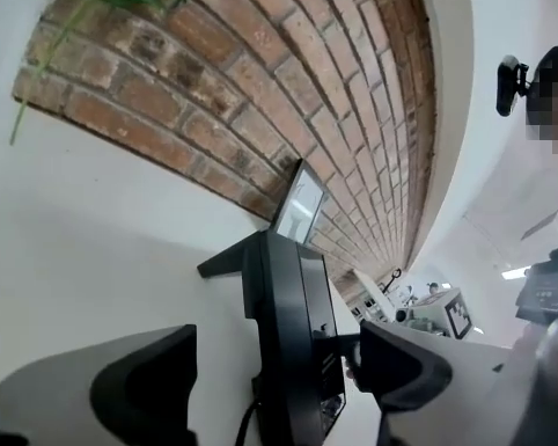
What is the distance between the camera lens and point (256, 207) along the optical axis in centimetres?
43.5

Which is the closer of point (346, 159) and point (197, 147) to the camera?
point (197, 147)

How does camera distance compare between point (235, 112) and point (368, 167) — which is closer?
point (235, 112)

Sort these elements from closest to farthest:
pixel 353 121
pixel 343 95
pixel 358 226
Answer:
pixel 343 95 < pixel 353 121 < pixel 358 226

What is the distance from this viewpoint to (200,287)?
187 millimetres

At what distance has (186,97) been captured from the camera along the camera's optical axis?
222mm

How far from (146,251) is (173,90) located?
0.758ft

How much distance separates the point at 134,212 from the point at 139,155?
0.128m

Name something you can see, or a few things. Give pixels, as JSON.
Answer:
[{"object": "telephone", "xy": [285, 328]}]

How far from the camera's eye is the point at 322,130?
0.368 m

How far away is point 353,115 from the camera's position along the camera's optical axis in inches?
14.63

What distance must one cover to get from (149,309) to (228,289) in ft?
0.346

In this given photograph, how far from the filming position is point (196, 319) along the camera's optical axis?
0.511 feet

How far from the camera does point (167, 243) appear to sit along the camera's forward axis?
0.189 metres

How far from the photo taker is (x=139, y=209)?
0.185 meters

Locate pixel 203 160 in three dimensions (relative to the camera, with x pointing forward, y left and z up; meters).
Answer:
(0.300, 0.137, 0.116)

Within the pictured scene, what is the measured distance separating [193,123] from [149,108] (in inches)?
2.84

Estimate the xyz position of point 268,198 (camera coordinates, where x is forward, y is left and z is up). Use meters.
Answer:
(0.432, 0.027, 0.061)
